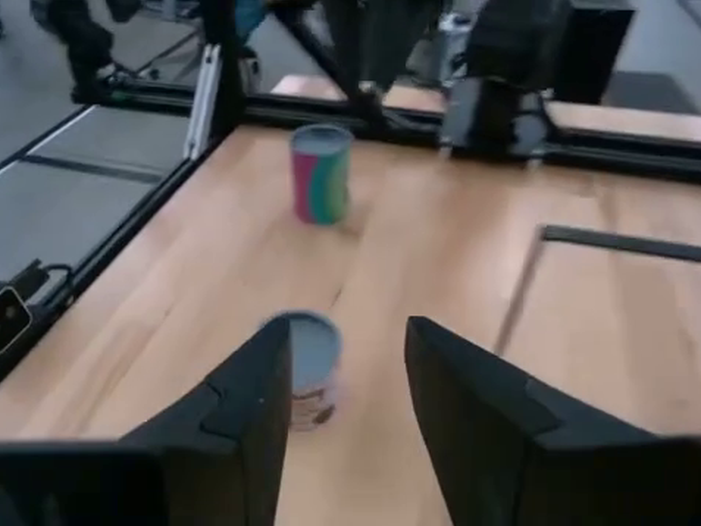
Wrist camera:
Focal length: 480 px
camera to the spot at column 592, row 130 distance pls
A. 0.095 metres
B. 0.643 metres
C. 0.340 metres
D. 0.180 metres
B
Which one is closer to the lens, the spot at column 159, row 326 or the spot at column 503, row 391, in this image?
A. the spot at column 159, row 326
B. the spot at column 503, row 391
B
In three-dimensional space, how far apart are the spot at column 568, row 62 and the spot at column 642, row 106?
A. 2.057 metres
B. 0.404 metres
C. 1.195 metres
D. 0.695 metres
D
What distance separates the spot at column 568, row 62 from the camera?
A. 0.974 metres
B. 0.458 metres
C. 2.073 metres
C
